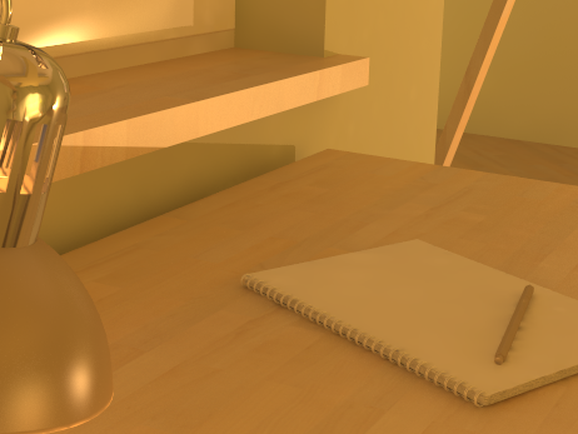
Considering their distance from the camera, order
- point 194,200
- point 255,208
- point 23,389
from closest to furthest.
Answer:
point 23,389 → point 255,208 → point 194,200

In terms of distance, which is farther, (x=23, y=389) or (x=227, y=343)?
(x=227, y=343)

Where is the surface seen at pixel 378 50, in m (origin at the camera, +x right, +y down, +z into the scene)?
(0.14, -0.26, 1.71)

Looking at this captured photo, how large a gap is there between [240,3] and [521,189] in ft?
1.69

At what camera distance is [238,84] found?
1316 millimetres

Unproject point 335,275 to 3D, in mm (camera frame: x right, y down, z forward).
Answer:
(43, 53, 1005)

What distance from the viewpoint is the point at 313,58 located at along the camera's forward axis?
1.55 m

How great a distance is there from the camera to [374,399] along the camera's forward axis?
0.78 metres

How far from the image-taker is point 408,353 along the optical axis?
835 mm

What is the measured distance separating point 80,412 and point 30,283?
1.9 inches

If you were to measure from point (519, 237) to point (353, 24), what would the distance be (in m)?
0.57

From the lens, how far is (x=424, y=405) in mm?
776

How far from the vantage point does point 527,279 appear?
1.03 meters

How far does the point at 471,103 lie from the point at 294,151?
226 centimetres

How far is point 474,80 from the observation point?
11.9 ft

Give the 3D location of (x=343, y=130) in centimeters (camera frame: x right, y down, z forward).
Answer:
(8, -13, 165)

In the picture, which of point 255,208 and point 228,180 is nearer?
point 255,208

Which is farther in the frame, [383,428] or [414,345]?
[414,345]

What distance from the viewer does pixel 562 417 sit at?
0.76 metres

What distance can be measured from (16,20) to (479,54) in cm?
258

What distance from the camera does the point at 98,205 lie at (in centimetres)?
116

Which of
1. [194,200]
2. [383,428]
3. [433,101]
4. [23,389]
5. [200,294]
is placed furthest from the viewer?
[433,101]

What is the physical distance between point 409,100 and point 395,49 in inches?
4.6
